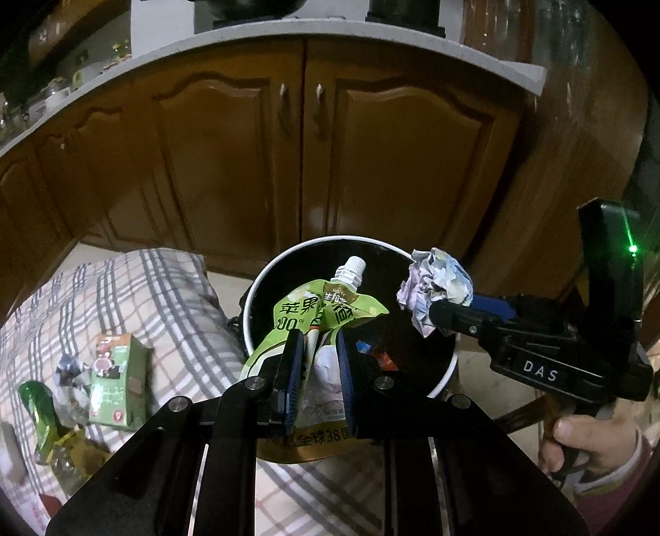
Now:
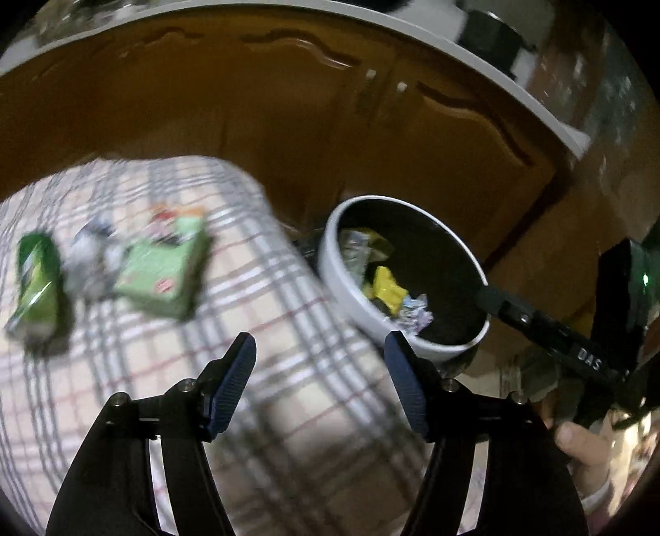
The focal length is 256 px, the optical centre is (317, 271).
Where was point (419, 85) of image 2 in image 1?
[338, 81]
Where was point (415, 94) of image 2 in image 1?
[338, 92]
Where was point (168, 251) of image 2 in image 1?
[114, 382]
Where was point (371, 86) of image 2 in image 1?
[288, 102]
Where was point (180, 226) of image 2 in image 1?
[116, 358]
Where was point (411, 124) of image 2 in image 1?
[344, 125]
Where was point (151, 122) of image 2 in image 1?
[109, 200]
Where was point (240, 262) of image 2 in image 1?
[175, 371]
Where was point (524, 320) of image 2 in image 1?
moved
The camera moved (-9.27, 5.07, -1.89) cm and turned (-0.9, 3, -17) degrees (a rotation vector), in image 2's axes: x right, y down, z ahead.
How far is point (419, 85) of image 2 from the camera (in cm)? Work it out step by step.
Match in image 1: (338, 81)
Lens distortion: too large to triangulate
Depth ≈ 39.8 cm
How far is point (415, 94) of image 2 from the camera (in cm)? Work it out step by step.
Match in image 1: (338, 92)
Lens distortion: too large to triangulate
Depth ≈ 41.6 cm
